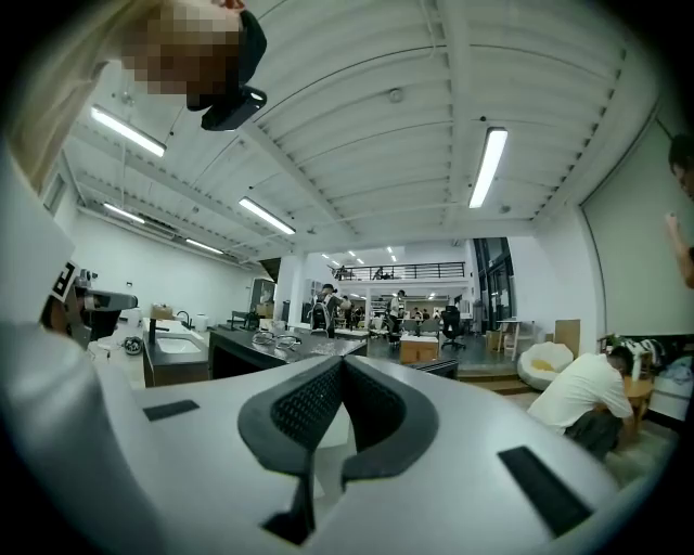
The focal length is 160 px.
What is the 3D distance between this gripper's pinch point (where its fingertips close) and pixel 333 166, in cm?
216.6

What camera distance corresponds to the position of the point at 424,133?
3.980 ft

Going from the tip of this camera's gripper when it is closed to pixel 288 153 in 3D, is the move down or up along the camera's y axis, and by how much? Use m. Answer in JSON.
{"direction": "up", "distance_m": 1.475}

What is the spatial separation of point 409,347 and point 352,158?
9.137 feet

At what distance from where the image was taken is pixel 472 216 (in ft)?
7.620

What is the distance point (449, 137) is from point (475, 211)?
1.529 m

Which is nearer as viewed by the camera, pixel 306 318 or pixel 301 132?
pixel 301 132

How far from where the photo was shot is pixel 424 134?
4.017 feet

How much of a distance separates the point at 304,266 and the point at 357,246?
1.319 meters

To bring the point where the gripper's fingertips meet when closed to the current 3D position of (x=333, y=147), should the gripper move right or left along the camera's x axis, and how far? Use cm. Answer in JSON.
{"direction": "left", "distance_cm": 16.7}

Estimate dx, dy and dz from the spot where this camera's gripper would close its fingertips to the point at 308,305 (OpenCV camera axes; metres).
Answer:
(-0.935, 0.595, 3.557)

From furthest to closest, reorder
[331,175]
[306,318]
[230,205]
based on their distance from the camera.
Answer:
[306,318] → [230,205] → [331,175]

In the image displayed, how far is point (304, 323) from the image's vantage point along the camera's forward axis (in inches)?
131.53

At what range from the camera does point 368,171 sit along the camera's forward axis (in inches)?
70.99

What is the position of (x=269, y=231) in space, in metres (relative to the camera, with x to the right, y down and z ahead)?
(-1.724, -0.985, 3.252)

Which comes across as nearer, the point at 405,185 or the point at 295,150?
the point at 295,150

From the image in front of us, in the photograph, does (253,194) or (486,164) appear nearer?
(486,164)

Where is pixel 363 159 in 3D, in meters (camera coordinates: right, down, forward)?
(0.164, -1.342, 1.633)

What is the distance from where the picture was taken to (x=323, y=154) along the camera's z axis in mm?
1586

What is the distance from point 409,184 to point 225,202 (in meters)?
2.965

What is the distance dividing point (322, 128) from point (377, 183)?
0.988 meters

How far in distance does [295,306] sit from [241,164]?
2.786 m

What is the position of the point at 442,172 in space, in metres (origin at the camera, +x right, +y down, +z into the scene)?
(1.148, -1.281, 1.648)

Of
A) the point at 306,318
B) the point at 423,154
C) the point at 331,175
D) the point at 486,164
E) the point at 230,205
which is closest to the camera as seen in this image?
the point at 486,164

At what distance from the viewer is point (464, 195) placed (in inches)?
74.78

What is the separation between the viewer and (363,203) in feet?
7.895

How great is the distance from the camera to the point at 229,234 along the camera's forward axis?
3.434 meters
